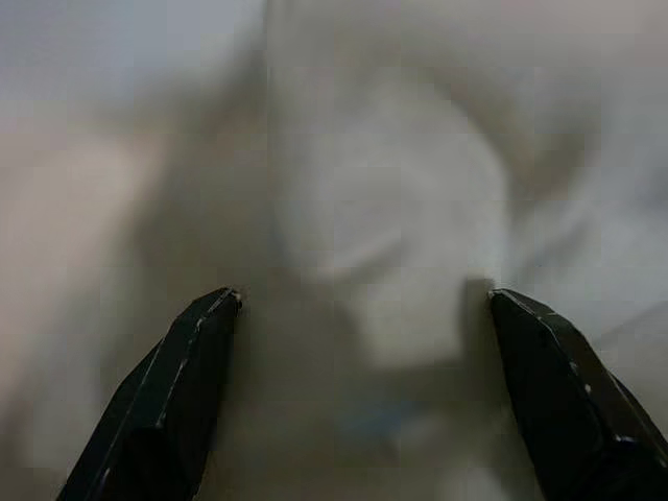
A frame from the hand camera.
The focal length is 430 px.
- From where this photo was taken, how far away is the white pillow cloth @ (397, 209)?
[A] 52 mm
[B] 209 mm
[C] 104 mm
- [C]
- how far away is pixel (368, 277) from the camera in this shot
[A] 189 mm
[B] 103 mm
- [B]
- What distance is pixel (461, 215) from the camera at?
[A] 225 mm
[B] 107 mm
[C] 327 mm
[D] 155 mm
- [B]
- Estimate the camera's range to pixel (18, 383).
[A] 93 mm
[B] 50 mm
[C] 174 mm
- [A]
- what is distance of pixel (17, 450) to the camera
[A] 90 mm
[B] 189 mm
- [A]
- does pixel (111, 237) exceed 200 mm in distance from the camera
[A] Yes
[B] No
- [B]
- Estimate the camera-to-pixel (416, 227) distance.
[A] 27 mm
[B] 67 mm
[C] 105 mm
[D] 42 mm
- [C]
